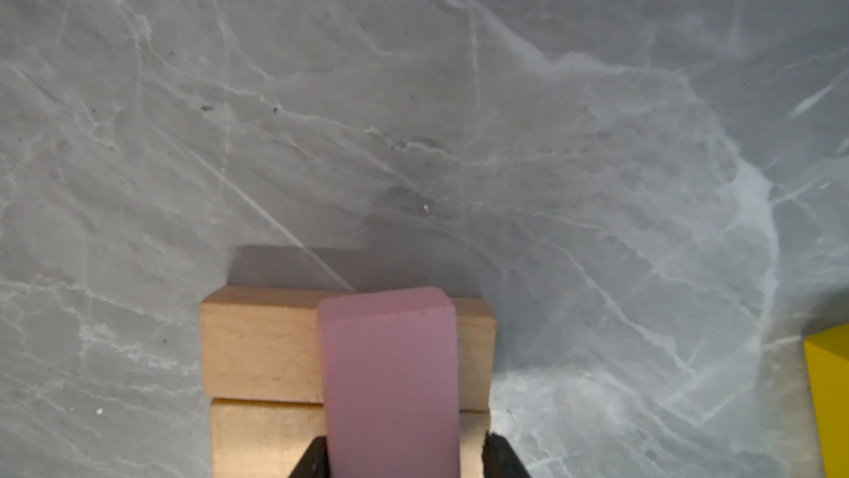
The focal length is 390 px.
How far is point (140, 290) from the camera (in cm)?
11.3
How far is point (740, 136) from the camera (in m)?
0.10
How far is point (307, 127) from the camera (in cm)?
10.5
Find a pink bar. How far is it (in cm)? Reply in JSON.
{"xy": [388, 335], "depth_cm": 8.3}
